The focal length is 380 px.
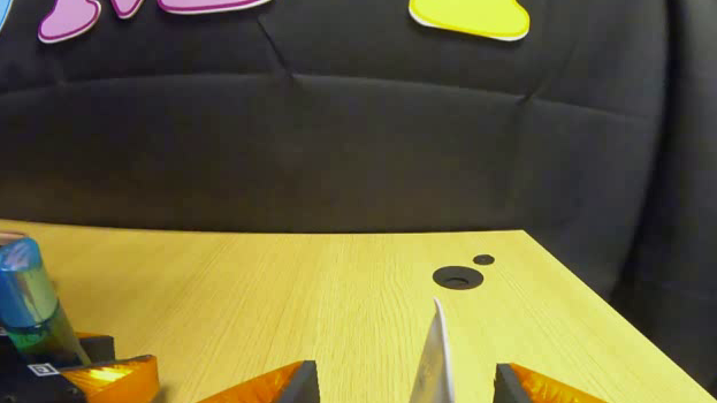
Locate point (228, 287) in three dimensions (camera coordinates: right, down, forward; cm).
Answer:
(-14.4, 10.4, 37.5)

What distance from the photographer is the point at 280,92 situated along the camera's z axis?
418 millimetres

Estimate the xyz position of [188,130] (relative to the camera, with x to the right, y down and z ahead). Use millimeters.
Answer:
(-222, -103, 431)

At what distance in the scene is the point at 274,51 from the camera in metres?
0.392

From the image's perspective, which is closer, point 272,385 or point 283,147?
point 272,385

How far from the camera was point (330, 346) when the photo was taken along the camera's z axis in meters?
0.283

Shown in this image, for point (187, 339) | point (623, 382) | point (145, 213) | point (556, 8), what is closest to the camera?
point (623, 382)

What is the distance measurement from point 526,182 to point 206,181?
17.81 inches

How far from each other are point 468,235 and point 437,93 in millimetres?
236

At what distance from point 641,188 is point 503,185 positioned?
0.965ft

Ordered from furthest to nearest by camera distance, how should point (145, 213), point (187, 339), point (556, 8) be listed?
point (145, 213)
point (556, 8)
point (187, 339)

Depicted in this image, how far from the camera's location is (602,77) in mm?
428

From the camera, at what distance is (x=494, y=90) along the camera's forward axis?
432mm

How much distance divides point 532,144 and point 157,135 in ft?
1.683

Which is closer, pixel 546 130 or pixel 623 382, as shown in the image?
pixel 623 382

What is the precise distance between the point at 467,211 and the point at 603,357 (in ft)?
1.047

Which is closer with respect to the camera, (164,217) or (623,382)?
(623,382)

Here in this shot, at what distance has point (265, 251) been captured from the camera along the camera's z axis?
1.526ft

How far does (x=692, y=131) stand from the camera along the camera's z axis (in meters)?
0.392

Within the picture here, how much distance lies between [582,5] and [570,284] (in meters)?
0.438

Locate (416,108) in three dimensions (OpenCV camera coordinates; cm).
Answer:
(6.9, -13.1, 43.9)

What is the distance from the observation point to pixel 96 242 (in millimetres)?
462

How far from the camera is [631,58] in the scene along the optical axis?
1.357 ft
